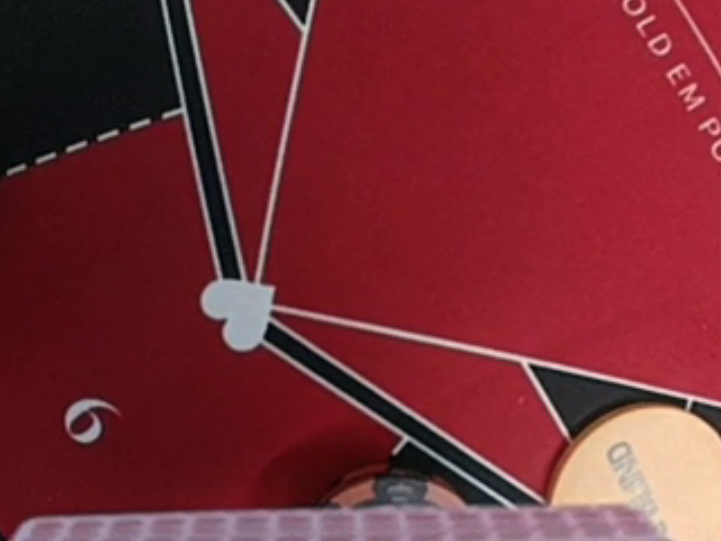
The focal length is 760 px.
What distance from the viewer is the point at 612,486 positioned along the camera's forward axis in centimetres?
16.2

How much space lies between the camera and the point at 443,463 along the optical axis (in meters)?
0.165

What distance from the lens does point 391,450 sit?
164mm

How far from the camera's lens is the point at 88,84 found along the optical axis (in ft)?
0.519

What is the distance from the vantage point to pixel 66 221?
16.0cm

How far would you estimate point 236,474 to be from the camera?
0.164 m

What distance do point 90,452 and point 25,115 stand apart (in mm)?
79

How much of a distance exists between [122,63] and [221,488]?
0.098 metres

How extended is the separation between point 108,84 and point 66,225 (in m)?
0.033

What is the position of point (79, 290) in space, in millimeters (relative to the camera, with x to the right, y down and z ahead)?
(-62, 3, 161)

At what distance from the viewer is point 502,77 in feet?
0.525

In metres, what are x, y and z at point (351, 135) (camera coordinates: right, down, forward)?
(-0.002, -0.029, 0.160)

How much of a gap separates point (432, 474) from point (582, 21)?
107mm

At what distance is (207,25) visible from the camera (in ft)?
0.519

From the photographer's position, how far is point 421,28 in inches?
6.27

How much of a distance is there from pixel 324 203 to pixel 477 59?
0.046 meters

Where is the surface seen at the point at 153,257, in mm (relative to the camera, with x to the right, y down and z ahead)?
(-45, -3, 161)

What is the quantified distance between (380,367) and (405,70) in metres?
0.064
